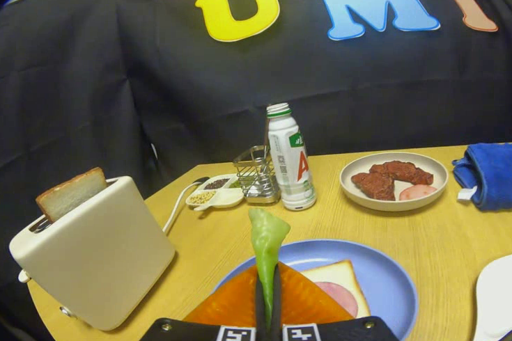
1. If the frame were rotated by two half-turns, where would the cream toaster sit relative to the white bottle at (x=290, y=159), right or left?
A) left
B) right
A)
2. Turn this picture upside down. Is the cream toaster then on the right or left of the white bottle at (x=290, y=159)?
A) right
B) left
A)
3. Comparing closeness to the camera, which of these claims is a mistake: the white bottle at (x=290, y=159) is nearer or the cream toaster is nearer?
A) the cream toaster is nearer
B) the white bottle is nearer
B)
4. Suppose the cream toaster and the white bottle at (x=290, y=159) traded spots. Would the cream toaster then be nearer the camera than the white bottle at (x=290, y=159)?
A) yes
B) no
B)
